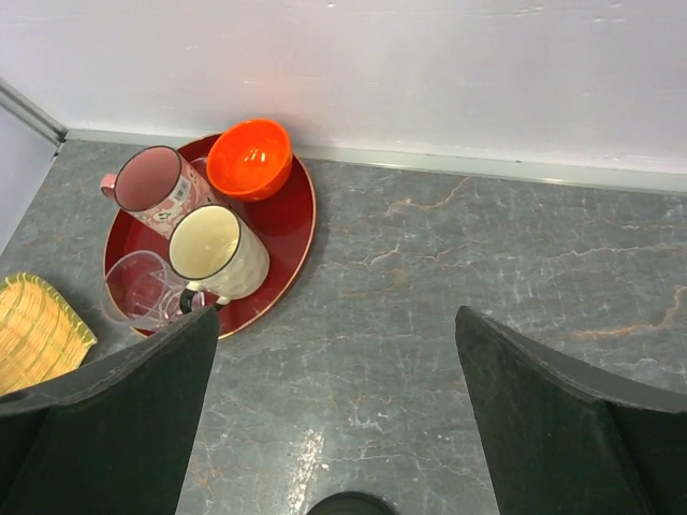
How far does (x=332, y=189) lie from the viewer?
0.54 meters

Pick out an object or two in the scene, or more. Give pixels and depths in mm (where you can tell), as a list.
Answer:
- pink mug [152, 185]: 457 mm
- cream mug [219, 249]: 470 mm
- clear glass [142, 288]
- red tray [292, 231]: 523 mm
- orange bowl [251, 158]: 545 mm

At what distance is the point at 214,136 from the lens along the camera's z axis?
1.945 feet

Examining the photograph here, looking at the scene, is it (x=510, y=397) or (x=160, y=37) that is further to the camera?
(x=160, y=37)

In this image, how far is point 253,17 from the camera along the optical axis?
41.9 cm

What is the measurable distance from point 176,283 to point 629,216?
0.48 m

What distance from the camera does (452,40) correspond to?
0.38 metres

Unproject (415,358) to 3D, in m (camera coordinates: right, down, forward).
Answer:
(0.076, 0.103, 0.432)

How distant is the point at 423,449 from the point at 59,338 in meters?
0.47

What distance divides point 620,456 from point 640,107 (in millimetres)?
434

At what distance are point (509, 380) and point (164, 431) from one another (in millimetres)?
87

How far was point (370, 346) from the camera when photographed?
1.472ft

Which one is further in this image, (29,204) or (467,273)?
(29,204)

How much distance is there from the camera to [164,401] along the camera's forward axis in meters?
0.11

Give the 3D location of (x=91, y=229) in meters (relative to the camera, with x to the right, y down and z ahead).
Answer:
(-0.376, -0.044, 0.626)

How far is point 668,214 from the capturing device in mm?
422

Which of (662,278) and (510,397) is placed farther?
(662,278)

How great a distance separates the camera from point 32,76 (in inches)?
25.03
